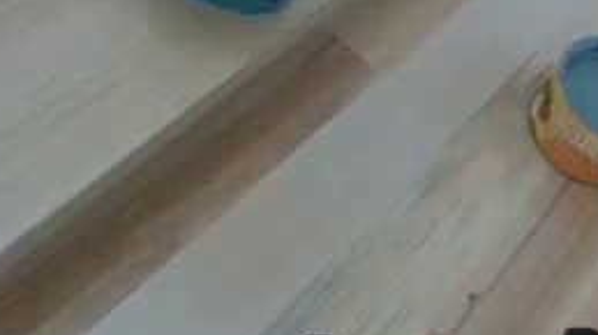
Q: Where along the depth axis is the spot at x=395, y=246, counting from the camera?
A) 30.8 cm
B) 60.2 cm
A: A
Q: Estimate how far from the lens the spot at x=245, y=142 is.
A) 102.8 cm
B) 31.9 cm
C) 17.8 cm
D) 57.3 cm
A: B
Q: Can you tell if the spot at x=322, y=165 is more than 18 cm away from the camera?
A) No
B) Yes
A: B
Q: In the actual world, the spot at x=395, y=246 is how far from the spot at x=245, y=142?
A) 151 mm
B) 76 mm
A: B
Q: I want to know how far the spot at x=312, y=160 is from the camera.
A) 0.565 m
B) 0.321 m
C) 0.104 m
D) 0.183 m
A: B
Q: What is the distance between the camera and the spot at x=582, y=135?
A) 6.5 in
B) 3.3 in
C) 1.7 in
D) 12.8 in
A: D
